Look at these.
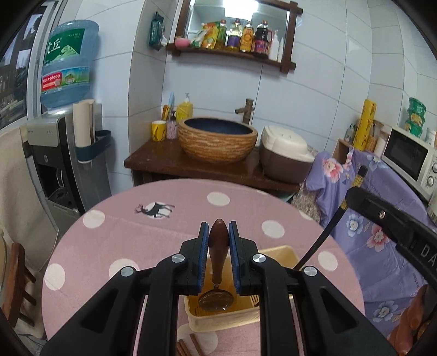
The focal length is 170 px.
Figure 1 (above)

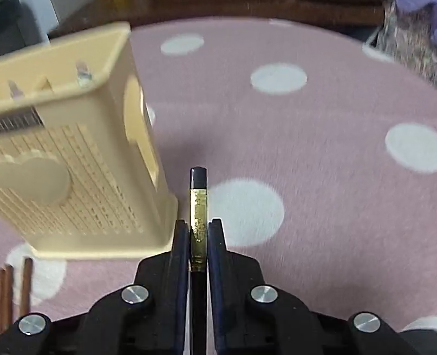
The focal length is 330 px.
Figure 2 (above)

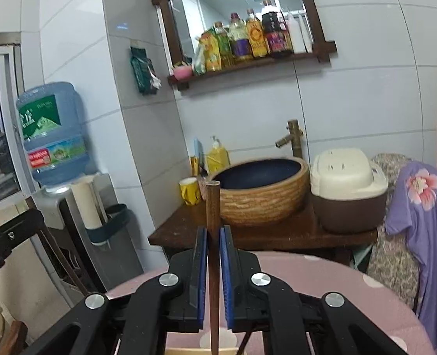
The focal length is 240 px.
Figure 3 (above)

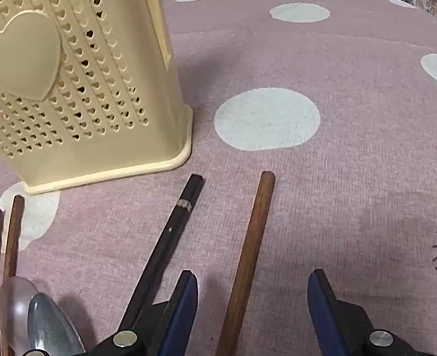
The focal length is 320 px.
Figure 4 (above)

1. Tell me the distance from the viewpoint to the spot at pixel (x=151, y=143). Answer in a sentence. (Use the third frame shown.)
The depth is 37.5 inches.
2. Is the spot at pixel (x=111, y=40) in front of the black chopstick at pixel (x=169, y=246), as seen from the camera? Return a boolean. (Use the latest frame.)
True
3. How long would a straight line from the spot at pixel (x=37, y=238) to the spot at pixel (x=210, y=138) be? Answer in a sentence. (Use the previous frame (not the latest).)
It's about 37.6 inches.
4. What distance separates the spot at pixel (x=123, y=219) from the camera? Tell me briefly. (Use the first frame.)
Looks like 14.9 inches.
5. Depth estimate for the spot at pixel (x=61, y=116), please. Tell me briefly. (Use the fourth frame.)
About 6.3 inches.
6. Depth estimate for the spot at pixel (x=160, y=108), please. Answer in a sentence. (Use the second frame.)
It's about 15.2 inches away.
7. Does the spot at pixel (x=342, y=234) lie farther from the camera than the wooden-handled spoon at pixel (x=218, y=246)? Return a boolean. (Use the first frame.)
True
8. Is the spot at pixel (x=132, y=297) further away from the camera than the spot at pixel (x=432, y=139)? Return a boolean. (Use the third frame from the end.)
False
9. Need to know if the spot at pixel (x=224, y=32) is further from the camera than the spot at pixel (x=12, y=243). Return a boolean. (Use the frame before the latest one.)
True
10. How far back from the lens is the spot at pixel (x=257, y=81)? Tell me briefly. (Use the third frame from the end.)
About 15.6 inches.
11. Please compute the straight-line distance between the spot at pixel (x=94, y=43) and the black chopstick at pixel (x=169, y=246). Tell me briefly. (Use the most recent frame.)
Around 4.1 inches, point to point.
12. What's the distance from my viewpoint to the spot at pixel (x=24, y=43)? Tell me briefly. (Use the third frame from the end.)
Roughly 32.4 inches.
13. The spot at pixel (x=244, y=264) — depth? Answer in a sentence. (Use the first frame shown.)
It's roughly 3.0 inches from the lens.
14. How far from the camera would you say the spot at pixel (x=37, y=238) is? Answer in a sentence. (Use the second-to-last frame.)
That's 32.2 inches.
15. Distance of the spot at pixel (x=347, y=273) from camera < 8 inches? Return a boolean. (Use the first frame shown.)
False
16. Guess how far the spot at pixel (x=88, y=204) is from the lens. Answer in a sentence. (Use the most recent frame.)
I'd estimate 7.5 inches.
